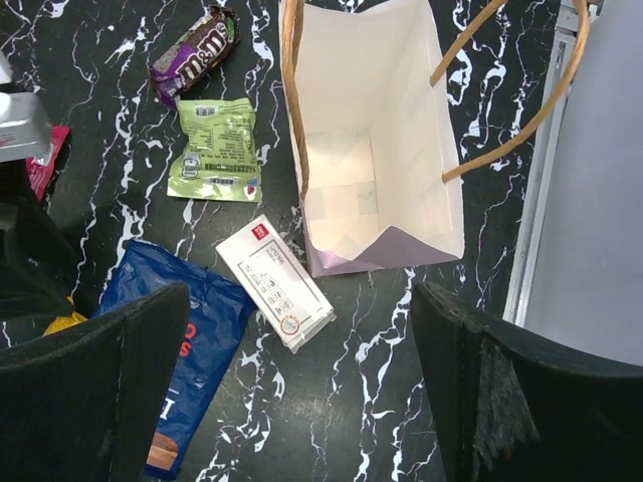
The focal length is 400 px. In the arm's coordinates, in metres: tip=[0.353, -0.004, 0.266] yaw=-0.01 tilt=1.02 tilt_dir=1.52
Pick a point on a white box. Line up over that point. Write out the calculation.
White box: at (255, 251)
Going straight down, the gripper lands at: (292, 295)
Error right in the image ≈ -0.034 m
Error up in the image ≈ 0.040 m
Image right, in the arm's axes = (cos(yaw), sin(yaw)) = (cos(-0.01), sin(-0.01)) = (1.000, -0.010)
Image up, in the arm's axes = (-sin(yaw), cos(yaw)) = (0.010, 1.000)
Move = error right × image right + error up × image up = -0.034 × (1.000, -0.010) + 0.040 × (0.010, 1.000) = (-0.034, 0.040) m
Target = tip + move = (0.353, -0.004) + (-0.034, 0.040) = (0.319, 0.036) m
Length of the move = √((-0.034)² + 0.040²) = 0.052 m
Lined up before the move (within 0.02 m)? 0.052 ≥ 0.02, so no
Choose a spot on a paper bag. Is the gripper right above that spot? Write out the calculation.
Paper bag: at (378, 166)
Going straight down, the gripper lands at: (292, 295)
Error right in the image ≈ 0.085 m
Error up in the image ≈ 0.129 m
Image right, in the arm's axes = (cos(yaw), sin(yaw)) = (cos(-0.01), sin(-0.01)) = (1.000, -0.010)
Image up, in the arm's axes = (-sin(yaw), cos(yaw)) = (0.010, 1.000)
Move = error right × image right + error up × image up = 0.085 × (1.000, -0.010) + 0.129 × (0.010, 1.000) = (0.086, 0.128) m
Target = tip + move = (0.353, -0.004) + (0.086, 0.128) = (0.439, 0.124) m
Length of the move = √(0.086² + 0.128²) = 0.154 m
Lined up (within 0.02 m)? 0.154 ≥ 0.02, so no
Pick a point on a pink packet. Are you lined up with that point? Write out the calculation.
Pink packet: at (41, 166)
Going straight down, the gripper lands at: (292, 295)
Error right in the image ≈ -0.244 m
Error up in the image ≈ 0.125 m
Image right, in the arm's axes = (cos(yaw), sin(yaw)) = (cos(-0.01), sin(-0.01)) = (1.000, -0.010)
Image up, in the arm's axes = (-sin(yaw), cos(yaw)) = (0.010, 1.000)
Move = error right × image right + error up × image up = -0.244 × (1.000, -0.010) + 0.125 × (0.010, 1.000) = (-0.243, 0.127) m
Target = tip + move = (0.353, -0.004) + (-0.243, 0.127) = (0.110, 0.123) m
Length of the move = √((-0.243)² + 0.127²) = 0.274 m
Lined up (within 0.02 m)? 0.274 ≥ 0.02, so no
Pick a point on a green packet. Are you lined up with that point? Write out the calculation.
Green packet: at (217, 168)
Going straight down, the gripper lands at: (292, 295)
Error right in the image ≈ -0.075 m
Error up in the image ≈ 0.123 m
Image right, in the arm's axes = (cos(yaw), sin(yaw)) = (cos(-0.01), sin(-0.01)) = (1.000, -0.010)
Image up, in the arm's axes = (-sin(yaw), cos(yaw)) = (0.010, 1.000)
Move = error right × image right + error up × image up = -0.075 × (1.000, -0.010) + 0.123 × (0.010, 1.000) = (-0.074, 0.124) m
Target = tip + move = (0.353, -0.004) + (-0.074, 0.124) = (0.279, 0.120) m
Length of the move = √((-0.074)² + 0.124²) = 0.144 m
Lined up (within 0.02 m)? 0.144 ≥ 0.02, so no
